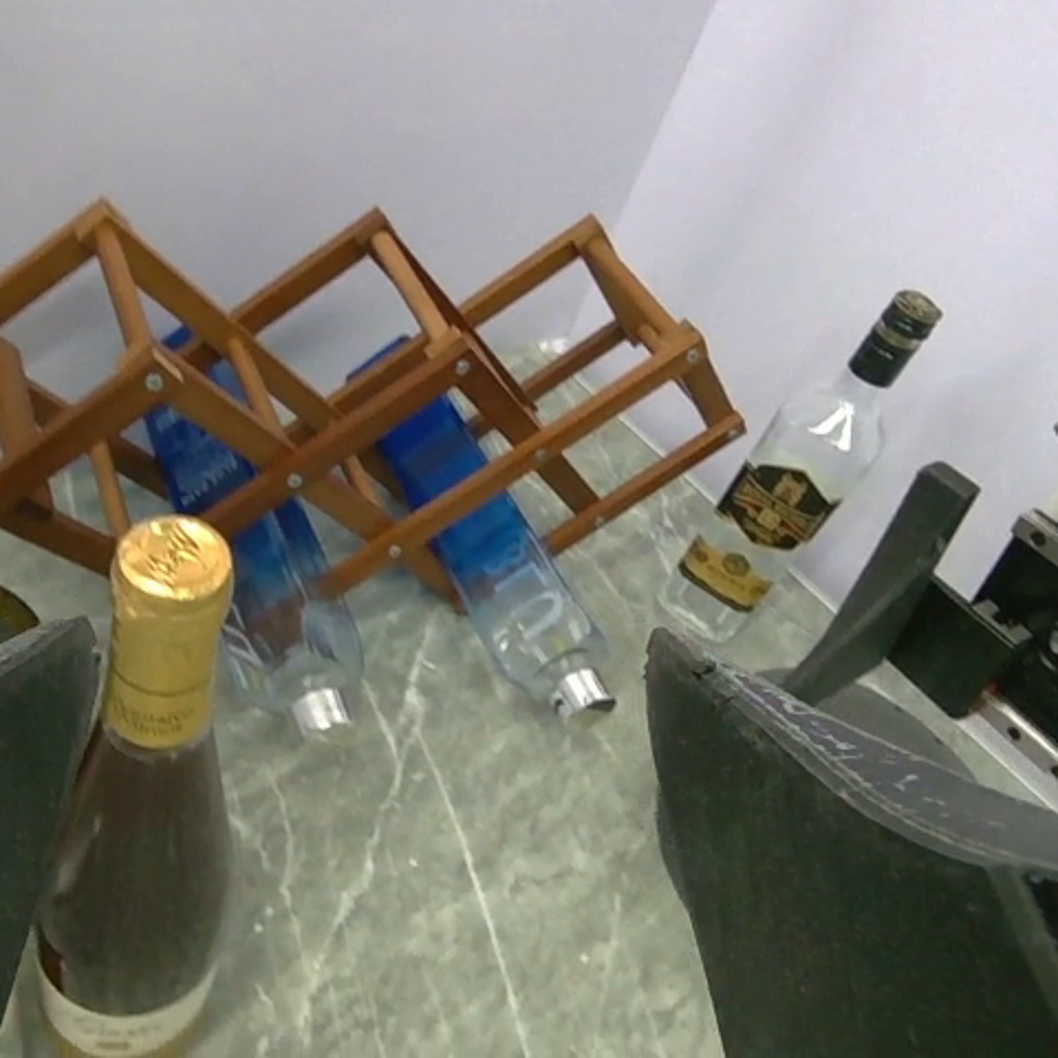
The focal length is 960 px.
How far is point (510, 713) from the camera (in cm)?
62.4
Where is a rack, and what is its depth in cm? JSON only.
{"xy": [309, 452], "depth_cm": 48.8}
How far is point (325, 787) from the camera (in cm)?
55.3
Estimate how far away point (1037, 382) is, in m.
0.661
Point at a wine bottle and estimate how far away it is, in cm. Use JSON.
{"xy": [821, 441], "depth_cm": 59.5}
